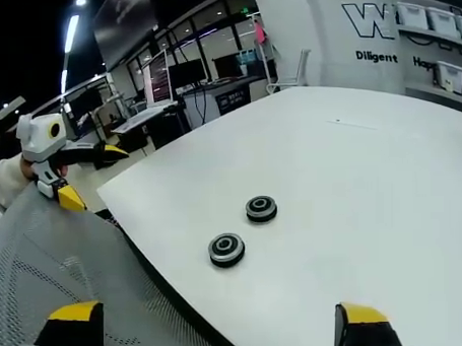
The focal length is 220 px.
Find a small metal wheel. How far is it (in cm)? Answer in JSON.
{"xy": [226, 250], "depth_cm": 24.5}
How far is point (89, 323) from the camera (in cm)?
7.4
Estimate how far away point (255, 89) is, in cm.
227.3
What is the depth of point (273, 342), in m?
0.159
